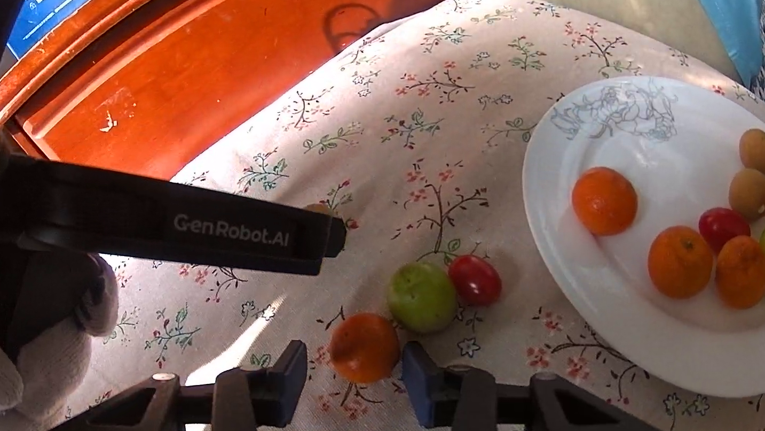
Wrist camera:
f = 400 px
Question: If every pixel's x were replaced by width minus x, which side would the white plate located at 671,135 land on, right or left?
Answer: left

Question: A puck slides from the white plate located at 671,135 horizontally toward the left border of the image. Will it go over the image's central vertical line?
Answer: yes

